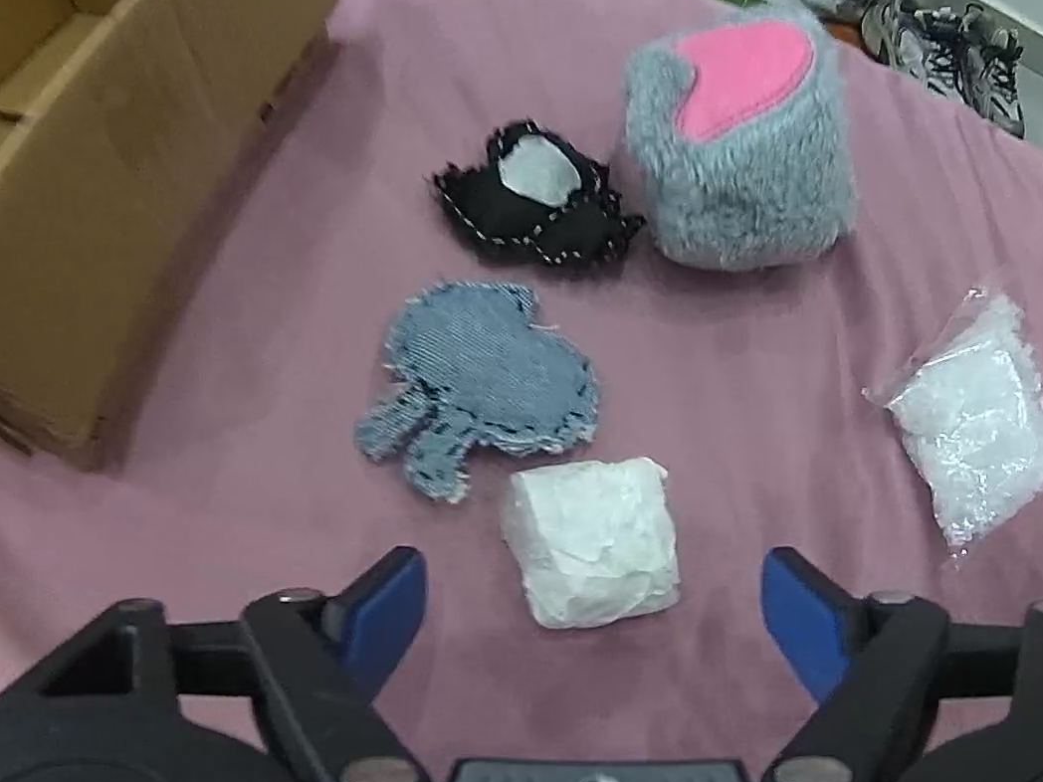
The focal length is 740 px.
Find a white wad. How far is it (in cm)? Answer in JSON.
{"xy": [593, 540], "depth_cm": 17.7}
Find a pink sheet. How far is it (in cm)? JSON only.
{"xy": [803, 376], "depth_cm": 23.2}
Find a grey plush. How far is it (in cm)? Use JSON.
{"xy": [738, 147], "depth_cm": 19.3}
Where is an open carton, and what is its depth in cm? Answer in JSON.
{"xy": [76, 117], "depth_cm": 13.4}
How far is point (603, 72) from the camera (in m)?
0.269
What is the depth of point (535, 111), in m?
0.257
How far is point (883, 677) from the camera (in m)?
0.076
